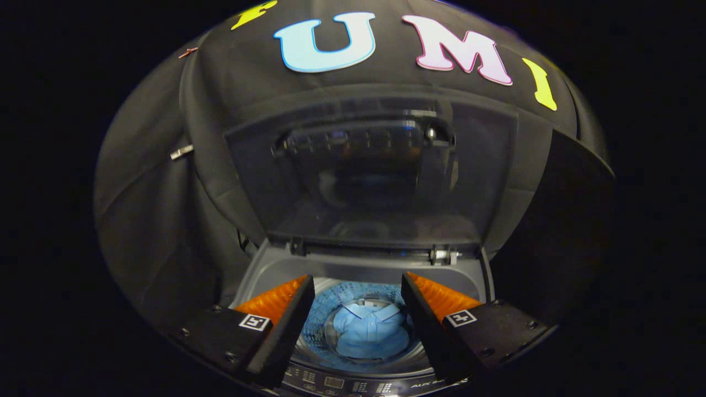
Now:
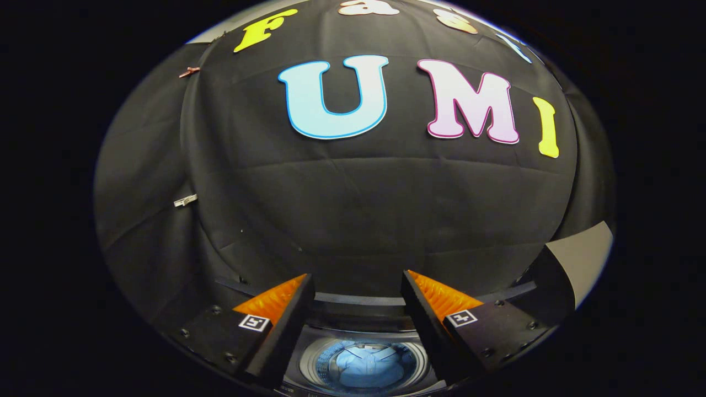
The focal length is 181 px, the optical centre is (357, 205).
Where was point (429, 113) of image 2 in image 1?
[417, 50]
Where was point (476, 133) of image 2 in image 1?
[467, 70]
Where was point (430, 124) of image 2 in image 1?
[419, 58]
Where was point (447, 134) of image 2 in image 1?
[436, 66]
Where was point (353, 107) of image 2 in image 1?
[343, 46]
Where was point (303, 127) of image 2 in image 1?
[296, 65]
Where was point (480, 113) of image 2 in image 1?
[468, 55]
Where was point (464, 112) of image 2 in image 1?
[452, 53]
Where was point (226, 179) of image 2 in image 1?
[222, 124]
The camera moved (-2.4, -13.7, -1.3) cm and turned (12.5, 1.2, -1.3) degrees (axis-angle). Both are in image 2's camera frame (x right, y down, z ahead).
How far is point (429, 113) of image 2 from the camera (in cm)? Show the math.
Same point in image 1: (417, 50)
Lens distortion: too large to triangulate
Depth ≈ 40.7 cm
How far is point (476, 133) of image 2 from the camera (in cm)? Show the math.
Same point in image 1: (467, 70)
Lens distortion: too large to triangulate
Depth ≈ 41.0 cm
